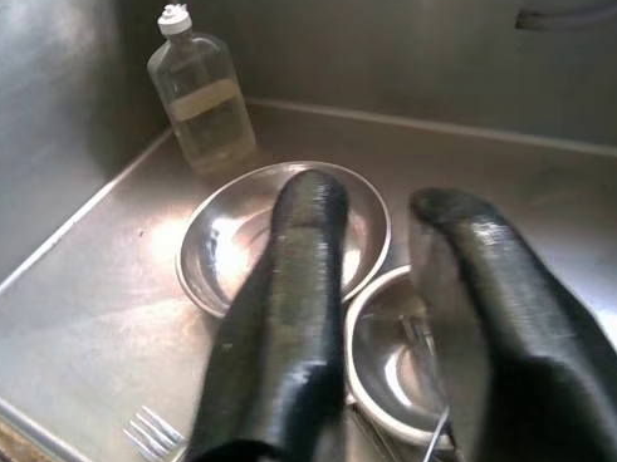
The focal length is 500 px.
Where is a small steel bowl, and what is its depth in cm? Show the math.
Pixel: (392, 386)
Edges: (374, 280), (405, 441)
Apparent size = sqrt((405 - 374)^2 + (441 - 280)^2) = 164 px
Real size: about 10.6 cm
Distance = focal length * real size / apparent size = 500 * 10.6 / 164 = 32.3 cm
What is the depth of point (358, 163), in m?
0.502
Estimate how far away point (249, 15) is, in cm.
54.1
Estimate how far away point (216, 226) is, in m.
0.461
